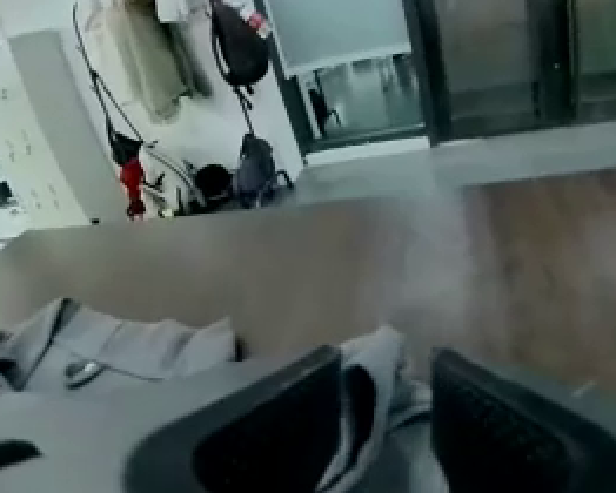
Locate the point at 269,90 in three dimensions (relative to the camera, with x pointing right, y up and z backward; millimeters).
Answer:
(-269, 968, -2107)

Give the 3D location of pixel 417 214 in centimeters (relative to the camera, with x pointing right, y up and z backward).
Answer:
(9.0, 2.5, -28.3)

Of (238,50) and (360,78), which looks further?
(360,78)

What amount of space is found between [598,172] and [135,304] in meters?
0.422

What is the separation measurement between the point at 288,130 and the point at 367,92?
0.589 metres

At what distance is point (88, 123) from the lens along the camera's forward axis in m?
2.507

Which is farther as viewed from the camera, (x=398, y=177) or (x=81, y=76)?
(x=81, y=76)

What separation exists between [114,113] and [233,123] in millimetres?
842

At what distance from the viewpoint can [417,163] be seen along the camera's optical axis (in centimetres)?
200.3

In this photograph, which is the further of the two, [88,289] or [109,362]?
[88,289]

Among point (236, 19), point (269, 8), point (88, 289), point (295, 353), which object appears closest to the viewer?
point (295, 353)

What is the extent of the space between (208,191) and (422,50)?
1552 millimetres

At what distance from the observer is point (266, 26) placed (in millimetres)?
1552

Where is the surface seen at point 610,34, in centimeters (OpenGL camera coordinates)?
(169.1, 116.7, -131.7)

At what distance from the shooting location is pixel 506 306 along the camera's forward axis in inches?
7.26

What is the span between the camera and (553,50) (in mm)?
1516

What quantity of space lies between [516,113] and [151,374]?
2295 millimetres

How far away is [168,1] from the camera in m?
1.526

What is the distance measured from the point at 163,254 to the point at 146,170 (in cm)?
185.9

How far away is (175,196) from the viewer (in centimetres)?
209.1

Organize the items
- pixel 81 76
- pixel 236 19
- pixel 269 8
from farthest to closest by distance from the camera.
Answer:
pixel 81 76 > pixel 269 8 > pixel 236 19

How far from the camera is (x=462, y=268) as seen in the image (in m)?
0.221

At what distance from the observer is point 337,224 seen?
1.027ft
